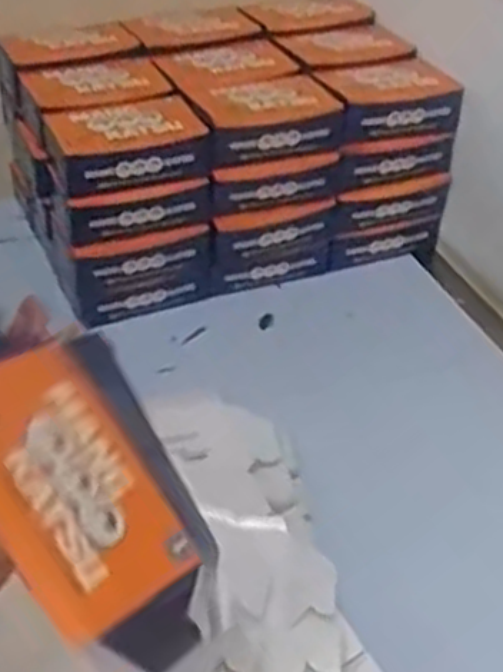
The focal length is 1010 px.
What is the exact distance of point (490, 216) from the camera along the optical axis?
55.22 inches

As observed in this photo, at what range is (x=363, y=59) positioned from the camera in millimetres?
1428

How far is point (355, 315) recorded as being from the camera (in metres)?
1.38

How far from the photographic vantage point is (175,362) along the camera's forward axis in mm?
1327

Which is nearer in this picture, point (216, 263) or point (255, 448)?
point (255, 448)

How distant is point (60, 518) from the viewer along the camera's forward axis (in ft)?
1.98

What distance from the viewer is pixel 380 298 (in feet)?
4.58

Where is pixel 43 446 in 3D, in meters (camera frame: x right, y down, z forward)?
(-0.127, 0.068, 0.624)

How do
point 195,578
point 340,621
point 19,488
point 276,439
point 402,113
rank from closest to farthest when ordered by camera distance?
point 19,488, point 195,578, point 340,621, point 276,439, point 402,113

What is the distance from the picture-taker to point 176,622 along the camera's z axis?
2.156ft

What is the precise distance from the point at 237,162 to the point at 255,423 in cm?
35.1

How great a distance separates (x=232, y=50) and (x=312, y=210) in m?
0.25

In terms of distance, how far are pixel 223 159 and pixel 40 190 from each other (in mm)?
315

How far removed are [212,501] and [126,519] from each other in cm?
46.3

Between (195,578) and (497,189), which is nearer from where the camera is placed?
(195,578)

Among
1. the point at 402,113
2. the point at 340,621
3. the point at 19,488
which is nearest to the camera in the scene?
the point at 19,488

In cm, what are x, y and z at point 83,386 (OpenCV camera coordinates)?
(-11.1, 3.4, 67.5)

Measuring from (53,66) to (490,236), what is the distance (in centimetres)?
63.9

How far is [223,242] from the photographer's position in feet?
4.36

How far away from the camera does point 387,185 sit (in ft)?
4.57

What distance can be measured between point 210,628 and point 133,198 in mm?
678

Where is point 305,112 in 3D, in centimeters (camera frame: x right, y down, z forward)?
(6.9, -28.3, 129.2)

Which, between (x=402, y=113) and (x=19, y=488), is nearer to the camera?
(x=19, y=488)
